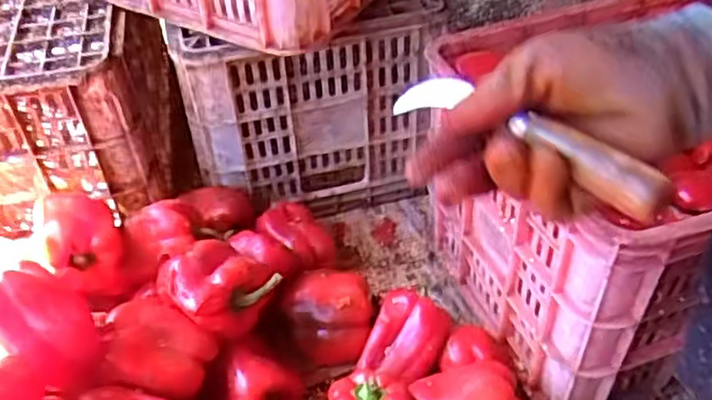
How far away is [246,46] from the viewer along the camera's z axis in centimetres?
75.2

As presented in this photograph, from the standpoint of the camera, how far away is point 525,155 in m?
0.349

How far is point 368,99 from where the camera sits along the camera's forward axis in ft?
2.826

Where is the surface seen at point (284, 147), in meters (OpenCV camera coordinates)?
(-0.095, -0.070, 0.883)

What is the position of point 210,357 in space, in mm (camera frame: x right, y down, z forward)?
(-150, 162, 690)

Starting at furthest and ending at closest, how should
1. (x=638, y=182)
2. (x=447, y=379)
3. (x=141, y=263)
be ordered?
(x=141, y=263)
(x=447, y=379)
(x=638, y=182)

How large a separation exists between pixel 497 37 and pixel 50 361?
0.578 meters

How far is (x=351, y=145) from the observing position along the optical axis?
0.903 meters

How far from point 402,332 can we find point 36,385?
0.364 metres

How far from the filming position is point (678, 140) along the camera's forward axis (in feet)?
1.159

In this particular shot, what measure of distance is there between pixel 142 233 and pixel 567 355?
1.549 feet

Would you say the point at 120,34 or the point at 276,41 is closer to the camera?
the point at 276,41

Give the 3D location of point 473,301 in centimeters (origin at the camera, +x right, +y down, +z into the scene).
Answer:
(14.6, 12.6, 83.0)

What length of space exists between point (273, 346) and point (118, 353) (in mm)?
204

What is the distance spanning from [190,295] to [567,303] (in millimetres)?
359

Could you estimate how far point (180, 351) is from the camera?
2.227 ft

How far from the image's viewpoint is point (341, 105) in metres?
0.856

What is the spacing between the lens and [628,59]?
33.9cm

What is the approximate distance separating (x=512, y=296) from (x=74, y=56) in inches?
21.88

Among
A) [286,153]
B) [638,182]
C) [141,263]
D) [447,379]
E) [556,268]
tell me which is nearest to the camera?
[638,182]

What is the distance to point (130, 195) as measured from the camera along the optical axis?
0.867m

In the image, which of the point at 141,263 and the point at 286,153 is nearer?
the point at 141,263

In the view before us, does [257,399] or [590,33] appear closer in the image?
[590,33]
